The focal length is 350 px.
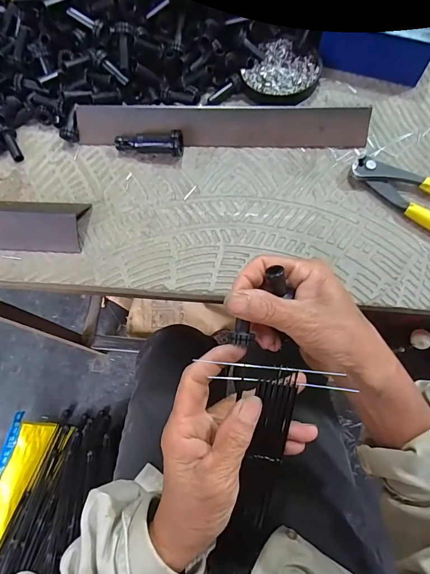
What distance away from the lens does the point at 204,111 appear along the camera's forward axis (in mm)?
345

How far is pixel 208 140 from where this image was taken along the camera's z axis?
0.36 m

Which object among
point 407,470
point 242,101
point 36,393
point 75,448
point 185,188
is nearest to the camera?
point 407,470

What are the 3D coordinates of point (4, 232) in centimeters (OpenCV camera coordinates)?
(-19.3, -4.9, 32.4)

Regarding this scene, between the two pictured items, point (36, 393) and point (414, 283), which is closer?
point (414, 283)

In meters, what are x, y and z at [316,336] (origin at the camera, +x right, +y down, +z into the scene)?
(0.065, 0.031, 0.225)

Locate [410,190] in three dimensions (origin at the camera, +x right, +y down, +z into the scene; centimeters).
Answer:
(18.2, -9.0, 33.1)

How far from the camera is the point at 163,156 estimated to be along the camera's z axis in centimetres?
35.6

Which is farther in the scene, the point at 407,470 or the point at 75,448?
the point at 75,448

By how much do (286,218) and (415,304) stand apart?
131 mm

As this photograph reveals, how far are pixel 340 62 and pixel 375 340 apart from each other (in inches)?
12.42

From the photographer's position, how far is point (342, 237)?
31.7cm

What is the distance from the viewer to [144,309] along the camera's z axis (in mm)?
1025

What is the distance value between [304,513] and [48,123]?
1.650 ft

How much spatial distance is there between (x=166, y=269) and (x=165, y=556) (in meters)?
0.21

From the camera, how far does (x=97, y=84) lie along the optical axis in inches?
14.15

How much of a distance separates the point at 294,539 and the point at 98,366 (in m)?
0.86

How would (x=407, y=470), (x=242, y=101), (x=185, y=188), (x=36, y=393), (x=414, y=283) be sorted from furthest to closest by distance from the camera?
(x=36, y=393) → (x=242, y=101) → (x=185, y=188) → (x=414, y=283) → (x=407, y=470)

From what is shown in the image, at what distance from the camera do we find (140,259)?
321 millimetres

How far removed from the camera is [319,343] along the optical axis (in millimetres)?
227

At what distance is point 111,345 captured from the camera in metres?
0.99

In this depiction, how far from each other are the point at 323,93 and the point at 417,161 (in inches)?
4.73

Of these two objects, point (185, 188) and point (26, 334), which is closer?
point (185, 188)
